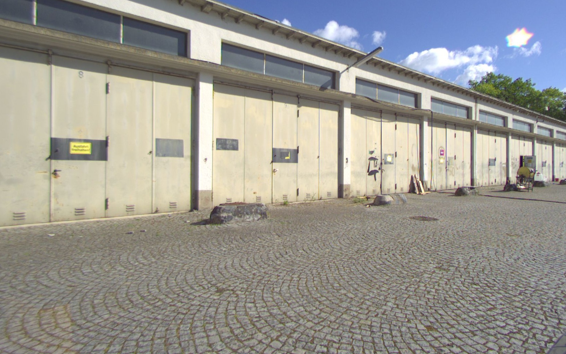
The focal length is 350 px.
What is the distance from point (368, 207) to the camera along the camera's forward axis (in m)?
10.8

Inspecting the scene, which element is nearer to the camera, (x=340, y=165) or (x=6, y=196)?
(x=6, y=196)

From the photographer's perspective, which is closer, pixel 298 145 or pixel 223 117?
pixel 223 117

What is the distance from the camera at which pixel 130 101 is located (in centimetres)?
864

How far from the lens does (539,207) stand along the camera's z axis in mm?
11336

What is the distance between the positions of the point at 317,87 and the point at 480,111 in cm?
1439

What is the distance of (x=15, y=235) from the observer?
6.51 meters

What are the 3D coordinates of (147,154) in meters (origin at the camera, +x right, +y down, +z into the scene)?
(-3.45, -0.54, 8.99)

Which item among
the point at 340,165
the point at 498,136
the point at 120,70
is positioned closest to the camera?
the point at 120,70

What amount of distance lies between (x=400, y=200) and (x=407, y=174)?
5.17 metres

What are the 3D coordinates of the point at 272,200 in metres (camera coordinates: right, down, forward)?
(-0.32, 0.73, 11.45)

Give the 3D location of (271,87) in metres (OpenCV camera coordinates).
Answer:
(-0.37, -2.85, 11.36)

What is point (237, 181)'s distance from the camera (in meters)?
10.6

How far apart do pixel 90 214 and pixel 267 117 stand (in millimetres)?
5648

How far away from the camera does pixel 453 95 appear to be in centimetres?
1885

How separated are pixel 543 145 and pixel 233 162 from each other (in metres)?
31.0

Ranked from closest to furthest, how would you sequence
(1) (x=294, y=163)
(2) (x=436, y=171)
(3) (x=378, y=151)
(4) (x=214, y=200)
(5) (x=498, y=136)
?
(4) (x=214, y=200) → (1) (x=294, y=163) → (3) (x=378, y=151) → (2) (x=436, y=171) → (5) (x=498, y=136)

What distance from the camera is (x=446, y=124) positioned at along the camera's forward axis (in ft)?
61.4

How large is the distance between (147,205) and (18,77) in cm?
376

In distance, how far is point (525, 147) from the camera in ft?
87.5

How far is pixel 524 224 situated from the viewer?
26.6ft

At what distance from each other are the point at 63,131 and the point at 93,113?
718 mm

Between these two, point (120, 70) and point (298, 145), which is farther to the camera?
point (298, 145)
